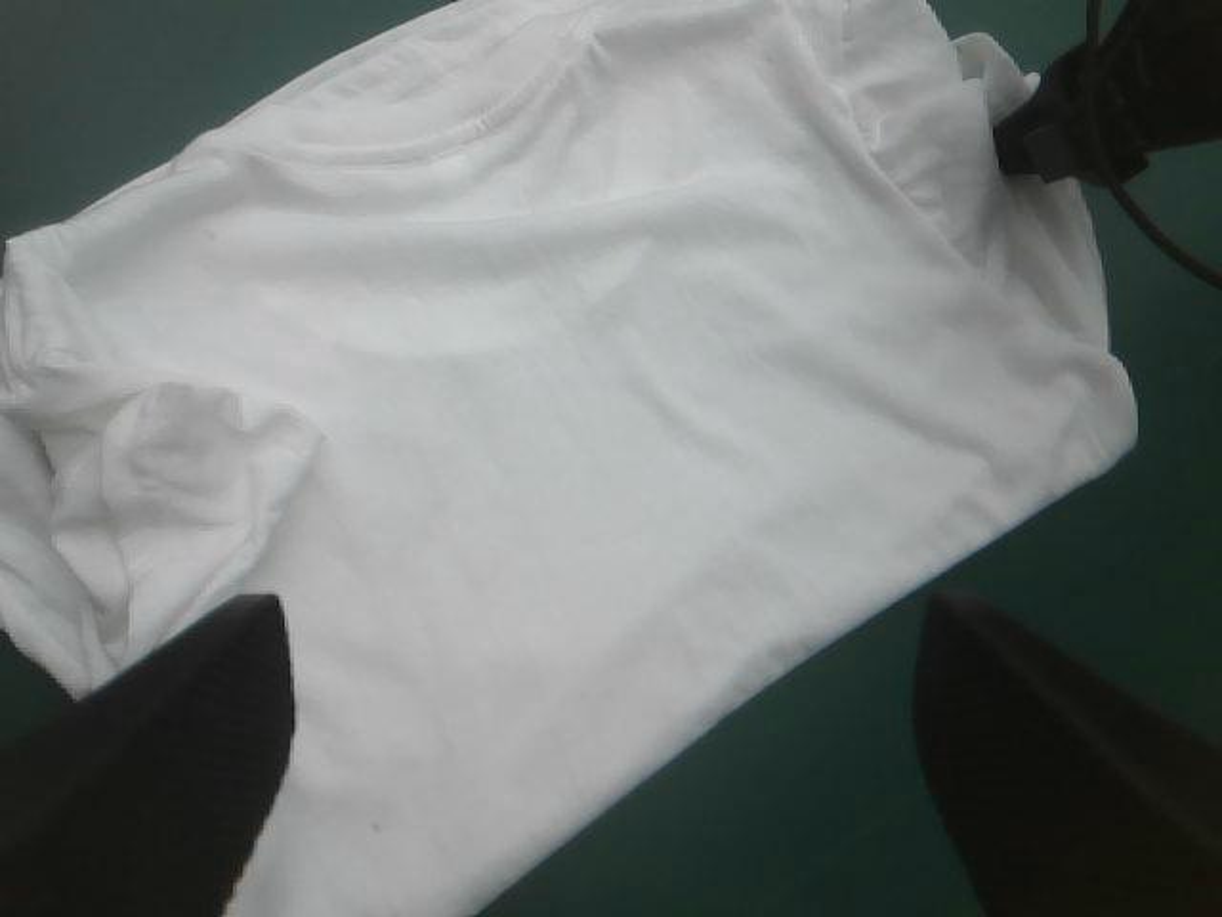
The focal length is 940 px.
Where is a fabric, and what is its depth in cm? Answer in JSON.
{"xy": [566, 335], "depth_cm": 37.9}
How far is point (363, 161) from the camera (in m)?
0.37
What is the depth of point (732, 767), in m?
0.36
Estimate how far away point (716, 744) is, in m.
0.36
